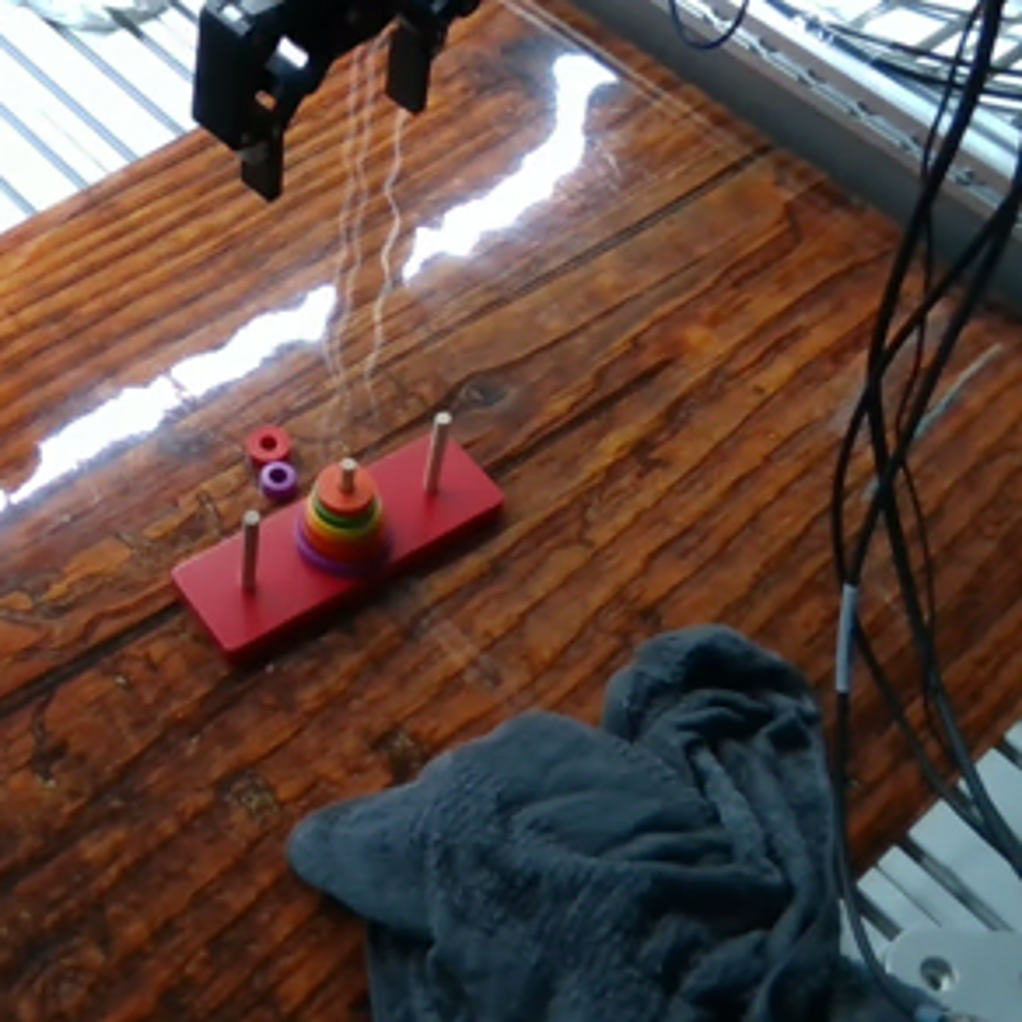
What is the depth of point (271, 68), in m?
0.679
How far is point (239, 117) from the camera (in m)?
0.665
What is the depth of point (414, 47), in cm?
73.5
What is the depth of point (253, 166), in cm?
70.3
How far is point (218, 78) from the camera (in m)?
0.658
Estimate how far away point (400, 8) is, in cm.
68.4
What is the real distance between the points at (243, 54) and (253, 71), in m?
0.012
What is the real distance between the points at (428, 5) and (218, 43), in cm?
10.6
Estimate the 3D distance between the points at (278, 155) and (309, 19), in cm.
6.6
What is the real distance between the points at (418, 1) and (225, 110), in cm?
10.0
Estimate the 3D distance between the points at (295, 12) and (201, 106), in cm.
5.7
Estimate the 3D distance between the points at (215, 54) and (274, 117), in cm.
4.1
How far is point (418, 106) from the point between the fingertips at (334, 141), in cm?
4.5
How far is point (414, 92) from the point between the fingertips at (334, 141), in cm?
4.5
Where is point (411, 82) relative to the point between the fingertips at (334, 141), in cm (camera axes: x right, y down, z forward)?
3.6, -2.8, 0.5
